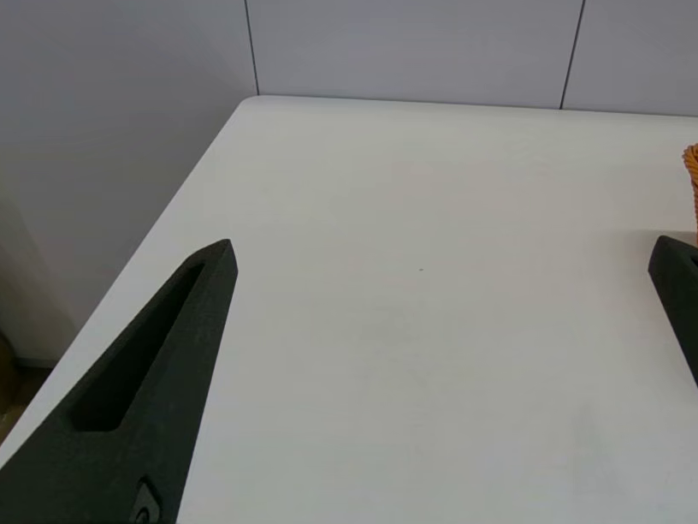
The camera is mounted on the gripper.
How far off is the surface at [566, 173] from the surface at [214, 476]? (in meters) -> About 0.438 meters.
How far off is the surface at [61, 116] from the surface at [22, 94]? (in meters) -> About 0.048 meters.
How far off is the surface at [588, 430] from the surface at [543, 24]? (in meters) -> About 0.473 meters.
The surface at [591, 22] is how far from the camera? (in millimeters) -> About 596 millimeters.
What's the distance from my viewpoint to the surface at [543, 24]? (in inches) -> About 23.8 inches.
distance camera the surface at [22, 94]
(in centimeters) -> About 75.0 centimeters.
